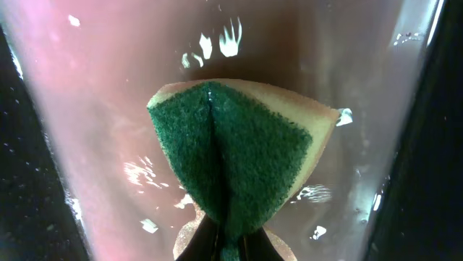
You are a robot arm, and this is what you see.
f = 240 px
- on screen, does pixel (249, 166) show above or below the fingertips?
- above
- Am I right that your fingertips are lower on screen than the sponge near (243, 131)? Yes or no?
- yes
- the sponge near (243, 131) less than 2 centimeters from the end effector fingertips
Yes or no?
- no
